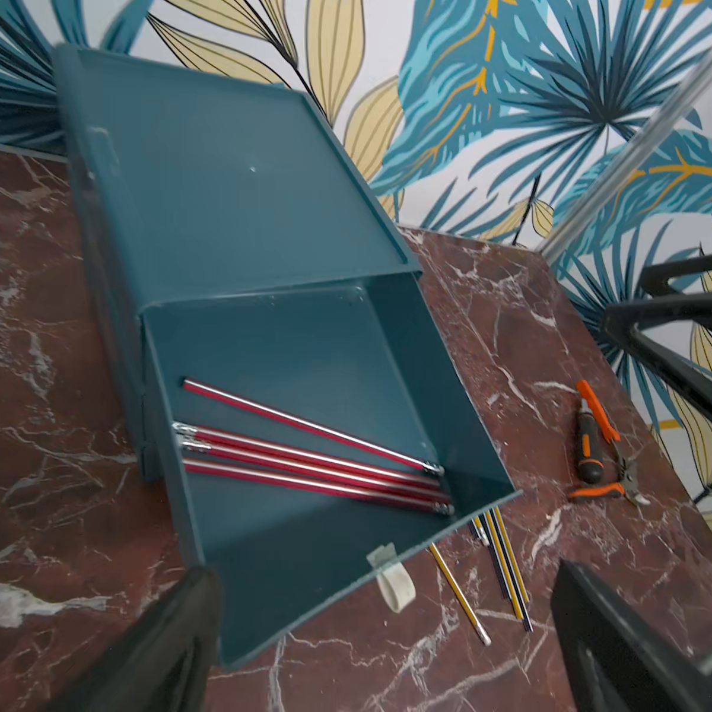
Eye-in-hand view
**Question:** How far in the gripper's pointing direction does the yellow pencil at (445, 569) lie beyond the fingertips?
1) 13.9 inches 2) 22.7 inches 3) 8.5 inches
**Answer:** 3

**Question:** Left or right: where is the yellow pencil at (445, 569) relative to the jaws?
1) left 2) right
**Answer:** 2

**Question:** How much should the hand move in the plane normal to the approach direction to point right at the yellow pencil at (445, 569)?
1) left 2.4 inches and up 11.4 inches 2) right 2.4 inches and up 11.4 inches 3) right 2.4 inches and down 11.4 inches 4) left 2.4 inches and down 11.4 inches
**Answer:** 3

